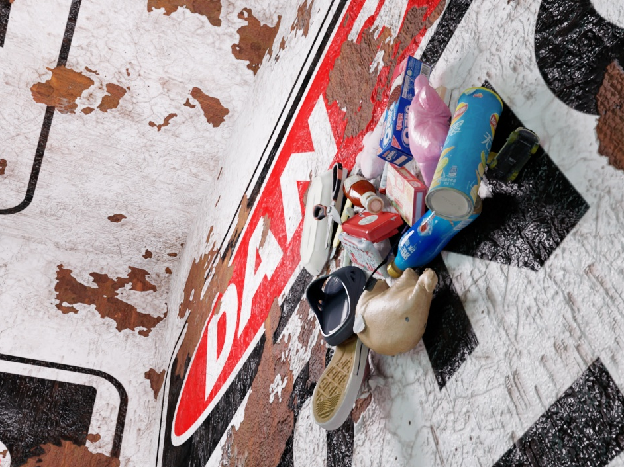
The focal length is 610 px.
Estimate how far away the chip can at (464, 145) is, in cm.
89.8
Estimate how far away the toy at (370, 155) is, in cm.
130.5
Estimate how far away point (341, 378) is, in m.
1.02
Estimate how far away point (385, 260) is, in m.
1.06
